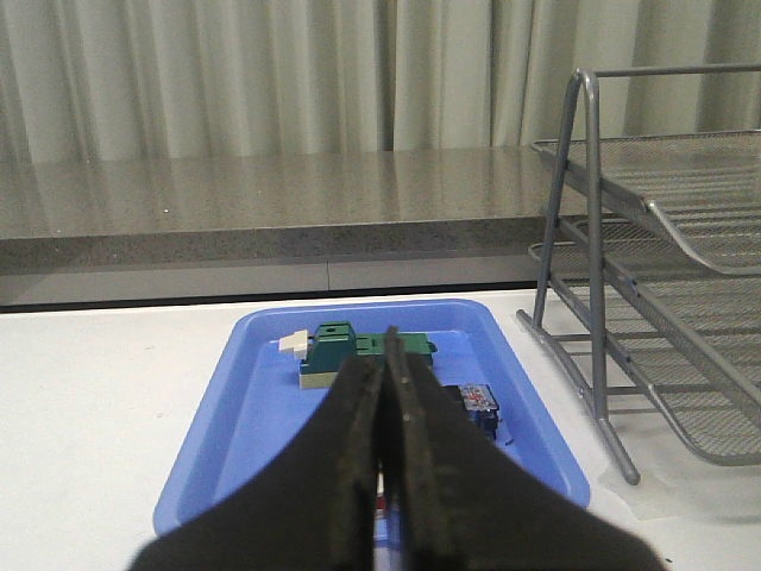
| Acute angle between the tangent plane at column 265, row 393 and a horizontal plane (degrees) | 1° |
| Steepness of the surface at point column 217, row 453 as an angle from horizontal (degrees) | 64° |
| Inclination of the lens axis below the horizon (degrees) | 22° |
